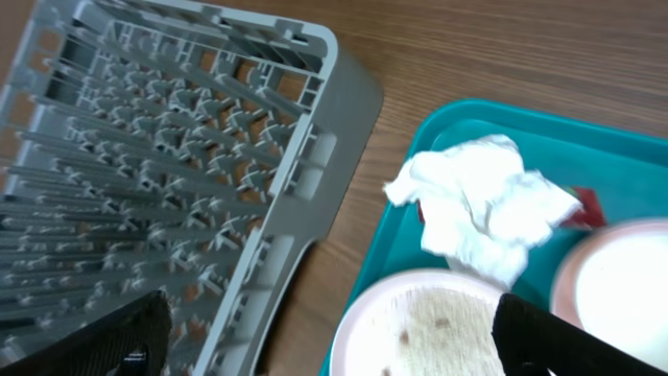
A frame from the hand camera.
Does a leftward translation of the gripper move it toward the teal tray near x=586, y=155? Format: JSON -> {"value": false}
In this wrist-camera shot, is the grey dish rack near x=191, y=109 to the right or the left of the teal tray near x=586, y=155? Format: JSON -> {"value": "left"}
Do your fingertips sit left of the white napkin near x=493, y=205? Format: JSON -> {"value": true}
